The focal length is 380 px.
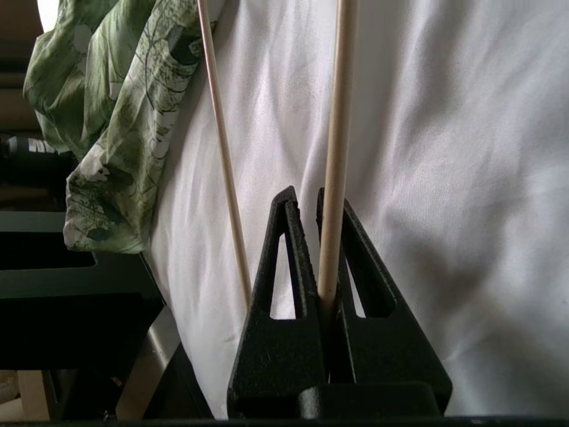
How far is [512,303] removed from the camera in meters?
0.10

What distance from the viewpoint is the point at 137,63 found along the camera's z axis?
0.782 ft

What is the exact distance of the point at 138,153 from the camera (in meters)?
0.29

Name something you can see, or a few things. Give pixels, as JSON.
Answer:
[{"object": "hanger", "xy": [337, 149]}]

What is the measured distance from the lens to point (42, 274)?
0.40 m

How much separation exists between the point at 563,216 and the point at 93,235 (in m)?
0.38

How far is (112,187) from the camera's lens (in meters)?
0.35

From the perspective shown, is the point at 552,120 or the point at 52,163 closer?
the point at 552,120

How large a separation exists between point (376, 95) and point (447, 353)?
0.268 feet

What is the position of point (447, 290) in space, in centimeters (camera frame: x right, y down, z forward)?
(4.7, 2.2, 11.0)

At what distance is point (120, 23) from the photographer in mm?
241

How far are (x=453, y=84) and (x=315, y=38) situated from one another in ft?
0.20

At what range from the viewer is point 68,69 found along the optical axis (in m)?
0.34

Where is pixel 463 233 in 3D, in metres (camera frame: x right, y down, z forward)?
(0.049, 0.006, 0.104)

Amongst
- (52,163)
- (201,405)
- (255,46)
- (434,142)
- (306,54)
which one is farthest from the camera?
(52,163)

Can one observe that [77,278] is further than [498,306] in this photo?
Yes

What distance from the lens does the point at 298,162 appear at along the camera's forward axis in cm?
16.0
